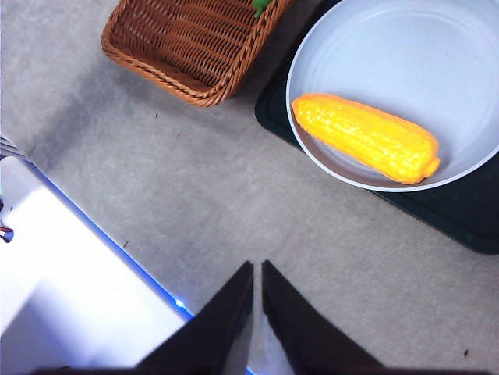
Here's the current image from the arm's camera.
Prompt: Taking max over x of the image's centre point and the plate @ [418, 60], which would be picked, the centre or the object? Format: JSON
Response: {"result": "the object"}

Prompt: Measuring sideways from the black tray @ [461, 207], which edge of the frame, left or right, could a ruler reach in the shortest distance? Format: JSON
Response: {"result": "right"}

